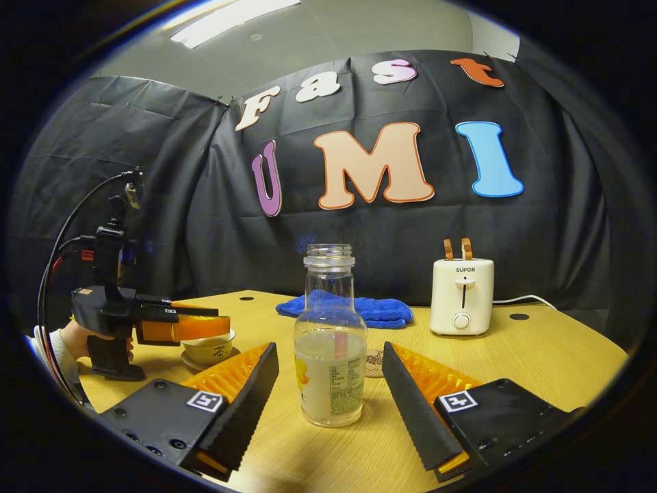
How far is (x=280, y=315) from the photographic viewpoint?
536 mm

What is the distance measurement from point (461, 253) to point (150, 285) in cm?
125.2

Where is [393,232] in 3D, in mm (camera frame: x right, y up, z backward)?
(189, 47, -619)

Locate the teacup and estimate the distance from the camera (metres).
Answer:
[209,350], 0.229 metres

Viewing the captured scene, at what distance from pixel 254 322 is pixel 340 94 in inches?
37.92

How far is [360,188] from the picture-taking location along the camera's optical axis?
2.155 ft

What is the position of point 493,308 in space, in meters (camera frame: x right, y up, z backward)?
(0.455, -0.191, -0.454)

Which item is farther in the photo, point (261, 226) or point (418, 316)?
point (261, 226)

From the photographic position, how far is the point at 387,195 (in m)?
0.620

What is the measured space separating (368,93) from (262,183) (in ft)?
1.975

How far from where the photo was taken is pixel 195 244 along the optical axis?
1000 mm

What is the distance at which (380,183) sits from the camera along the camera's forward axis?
2.064 feet

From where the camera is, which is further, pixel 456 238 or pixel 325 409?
pixel 456 238

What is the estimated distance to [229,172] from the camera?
37.63 inches

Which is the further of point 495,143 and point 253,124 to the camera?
point 253,124

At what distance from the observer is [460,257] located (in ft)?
1.735

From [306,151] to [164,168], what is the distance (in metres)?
0.804

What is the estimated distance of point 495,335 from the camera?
0.962 ft
